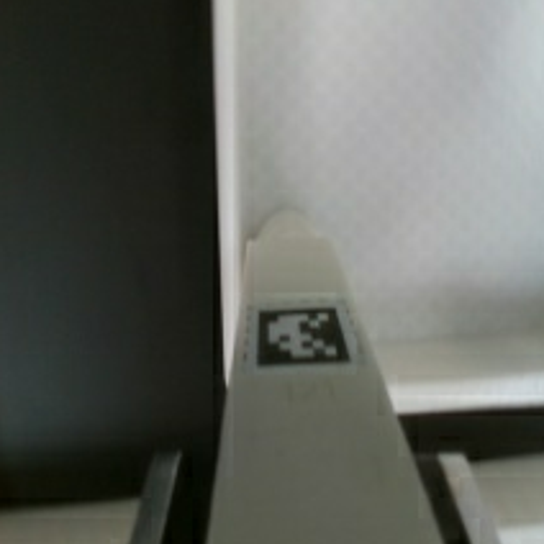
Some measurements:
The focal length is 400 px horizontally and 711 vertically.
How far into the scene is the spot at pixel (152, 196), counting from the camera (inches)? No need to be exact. 7 in
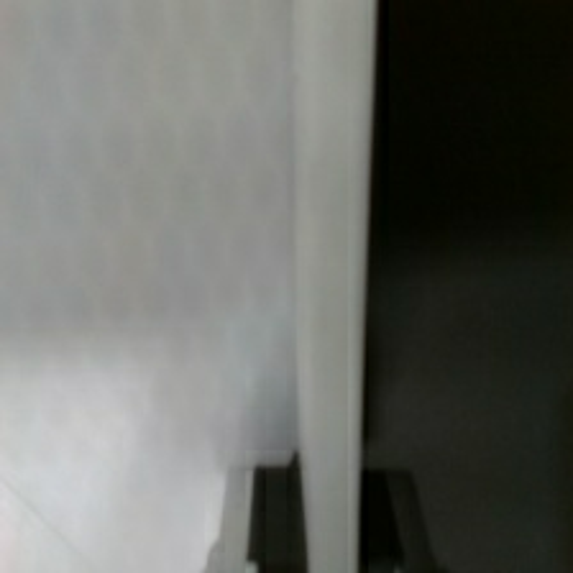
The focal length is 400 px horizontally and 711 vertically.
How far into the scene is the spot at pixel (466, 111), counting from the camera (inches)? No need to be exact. 3 in
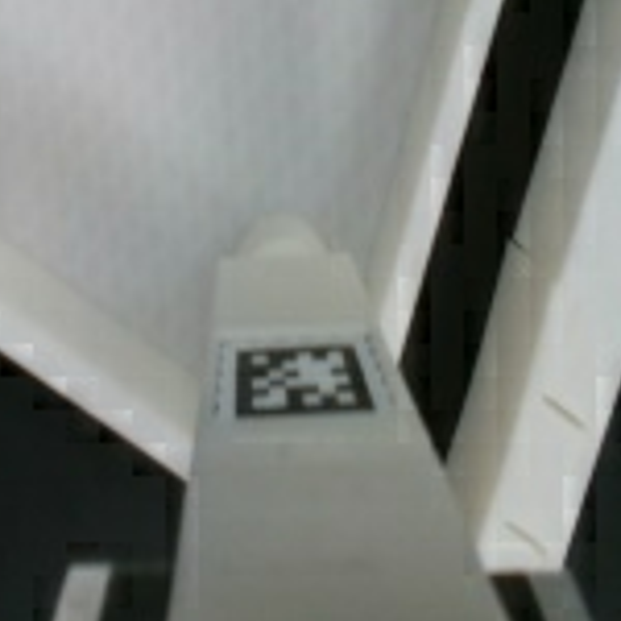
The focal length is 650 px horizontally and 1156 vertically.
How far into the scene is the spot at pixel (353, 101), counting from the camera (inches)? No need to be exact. 7 in
